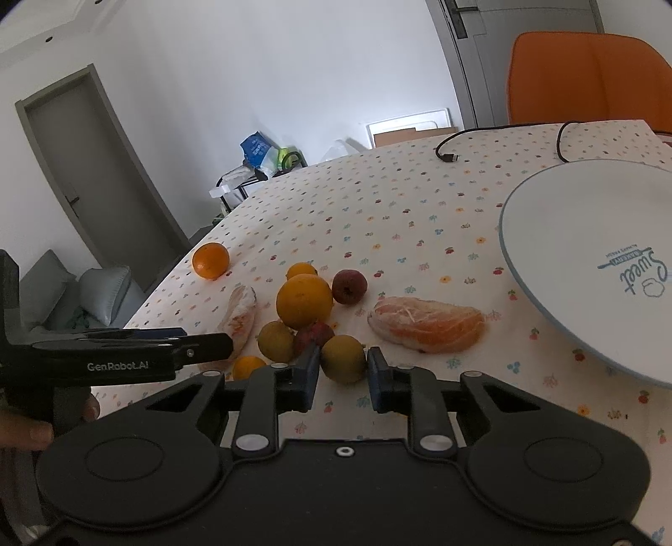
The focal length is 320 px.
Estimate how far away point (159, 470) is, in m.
0.042
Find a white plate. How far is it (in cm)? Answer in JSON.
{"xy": [588, 234], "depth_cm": 17.1}
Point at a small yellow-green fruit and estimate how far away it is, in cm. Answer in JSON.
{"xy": [343, 357], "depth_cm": 13.3}
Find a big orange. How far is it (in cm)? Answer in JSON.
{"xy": [303, 300], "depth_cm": 19.9}
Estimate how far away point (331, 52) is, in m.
1.360
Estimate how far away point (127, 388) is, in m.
0.236
